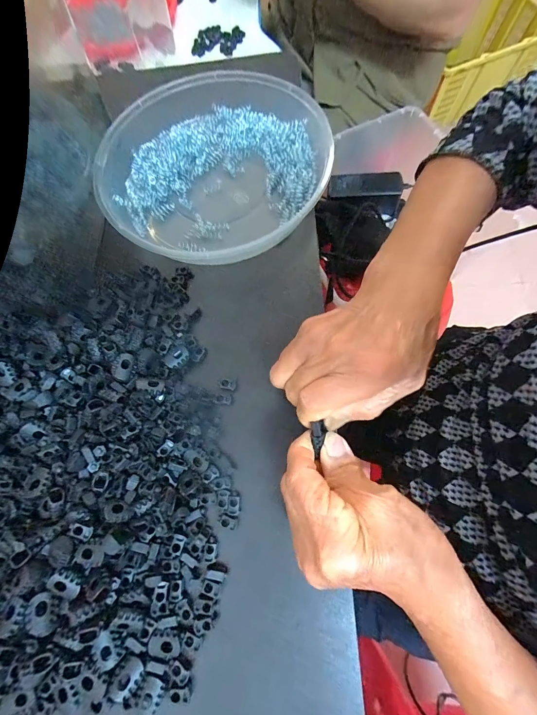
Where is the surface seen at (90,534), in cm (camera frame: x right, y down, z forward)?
(-12.3, 12.2, 21.1)

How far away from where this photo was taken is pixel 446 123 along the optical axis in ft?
4.152

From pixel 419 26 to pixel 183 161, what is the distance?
0.504 meters

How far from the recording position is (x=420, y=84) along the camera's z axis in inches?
26.10

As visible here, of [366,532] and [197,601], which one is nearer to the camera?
[366,532]

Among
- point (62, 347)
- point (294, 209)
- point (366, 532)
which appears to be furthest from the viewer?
point (294, 209)

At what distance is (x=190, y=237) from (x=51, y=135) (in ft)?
0.672

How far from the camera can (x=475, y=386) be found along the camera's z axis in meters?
0.269

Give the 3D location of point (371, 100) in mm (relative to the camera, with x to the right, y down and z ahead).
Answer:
(209, -523, 623)

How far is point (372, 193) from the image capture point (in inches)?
21.75

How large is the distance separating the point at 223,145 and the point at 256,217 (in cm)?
10.3

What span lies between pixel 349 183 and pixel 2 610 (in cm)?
68.6

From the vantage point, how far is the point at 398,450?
0.318 meters

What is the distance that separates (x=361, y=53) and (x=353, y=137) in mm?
240

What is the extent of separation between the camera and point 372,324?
0.184 meters

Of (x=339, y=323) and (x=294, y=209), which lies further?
(x=294, y=209)

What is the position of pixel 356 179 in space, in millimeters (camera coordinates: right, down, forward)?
(161, -325, 560)

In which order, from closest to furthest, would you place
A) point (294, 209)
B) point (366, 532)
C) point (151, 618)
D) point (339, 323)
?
point (366, 532) < point (339, 323) < point (151, 618) < point (294, 209)

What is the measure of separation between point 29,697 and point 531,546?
337 millimetres

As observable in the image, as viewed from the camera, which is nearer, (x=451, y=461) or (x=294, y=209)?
(x=451, y=461)

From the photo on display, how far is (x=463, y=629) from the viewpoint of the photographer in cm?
16.3

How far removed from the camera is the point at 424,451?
0.285 meters

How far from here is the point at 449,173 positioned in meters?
0.227
